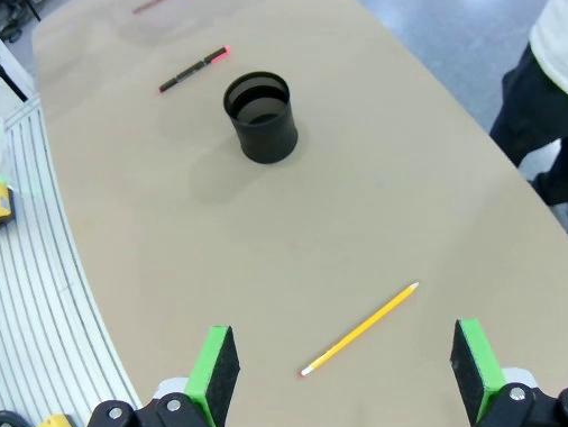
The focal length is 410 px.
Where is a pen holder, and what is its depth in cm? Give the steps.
Pixel: (256, 100)
Edge pixels: (235, 126), (289, 108)
Apparent size = √((289 - 235)² + (126 - 108)²) = 57 px
True size ≈ 6.9 cm
Depth = focal length · true size / apparent size = 410 · 6.9 / 57 = 49.6 cm
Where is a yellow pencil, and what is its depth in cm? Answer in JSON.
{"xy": [409, 290], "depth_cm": 48.5}
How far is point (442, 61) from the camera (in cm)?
179.7
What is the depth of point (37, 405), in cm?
54.6
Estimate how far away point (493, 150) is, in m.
0.556
